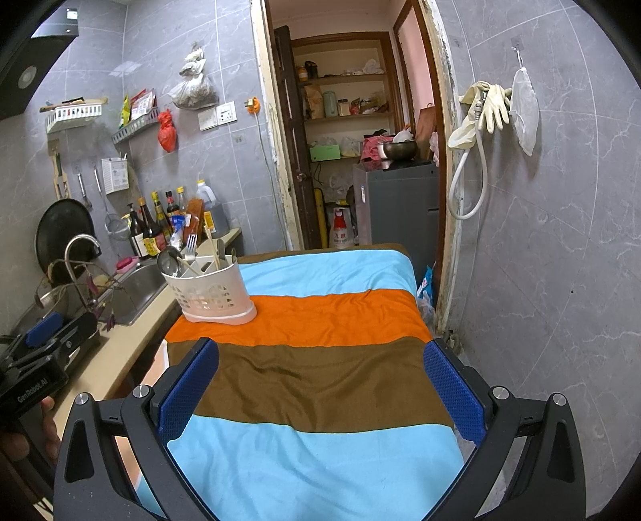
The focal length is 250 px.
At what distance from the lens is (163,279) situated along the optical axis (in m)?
0.888

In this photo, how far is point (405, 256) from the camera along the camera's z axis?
62.7cm

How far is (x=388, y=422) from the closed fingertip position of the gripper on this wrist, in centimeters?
21.9

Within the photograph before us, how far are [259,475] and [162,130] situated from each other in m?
1.173

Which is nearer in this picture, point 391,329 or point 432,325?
point 391,329

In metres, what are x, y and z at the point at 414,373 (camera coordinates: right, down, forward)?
(0.140, 0.153, 0.317)

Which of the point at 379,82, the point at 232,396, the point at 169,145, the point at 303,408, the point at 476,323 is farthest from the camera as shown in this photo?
the point at 379,82

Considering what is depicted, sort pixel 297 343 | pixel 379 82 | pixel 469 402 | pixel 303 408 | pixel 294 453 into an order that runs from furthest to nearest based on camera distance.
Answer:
pixel 379 82
pixel 297 343
pixel 303 408
pixel 294 453
pixel 469 402

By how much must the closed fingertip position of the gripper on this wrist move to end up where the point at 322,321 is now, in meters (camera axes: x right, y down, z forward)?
(0.007, 0.064, 0.328)

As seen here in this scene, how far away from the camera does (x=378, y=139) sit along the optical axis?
1701 mm

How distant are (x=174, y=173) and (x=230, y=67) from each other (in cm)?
54.0

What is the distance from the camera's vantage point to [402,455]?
0.211m

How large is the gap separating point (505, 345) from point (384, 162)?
1244 millimetres

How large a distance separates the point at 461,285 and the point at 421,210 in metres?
0.501

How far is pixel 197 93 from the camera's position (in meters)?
0.692

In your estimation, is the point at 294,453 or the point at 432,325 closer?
the point at 294,453

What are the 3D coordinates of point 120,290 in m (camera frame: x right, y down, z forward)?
(-0.652, 0.075, 0.617)

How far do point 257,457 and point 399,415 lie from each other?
7.26 inches

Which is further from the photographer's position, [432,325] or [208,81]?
[432,325]

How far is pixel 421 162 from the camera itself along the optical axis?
48.65 inches

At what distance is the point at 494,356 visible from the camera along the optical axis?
809 millimetres

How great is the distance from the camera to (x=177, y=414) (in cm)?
6.6

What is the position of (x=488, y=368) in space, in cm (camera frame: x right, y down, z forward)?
(77.1, 45.3, 85.1)

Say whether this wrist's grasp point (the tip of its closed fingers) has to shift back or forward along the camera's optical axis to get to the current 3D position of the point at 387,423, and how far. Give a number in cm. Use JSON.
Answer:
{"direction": "forward", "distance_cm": 12.6}

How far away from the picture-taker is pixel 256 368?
1.197 feet

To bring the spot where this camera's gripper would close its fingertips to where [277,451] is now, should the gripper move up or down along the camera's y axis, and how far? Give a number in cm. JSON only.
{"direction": "down", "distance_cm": 18.4}

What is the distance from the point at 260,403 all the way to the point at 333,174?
2093mm
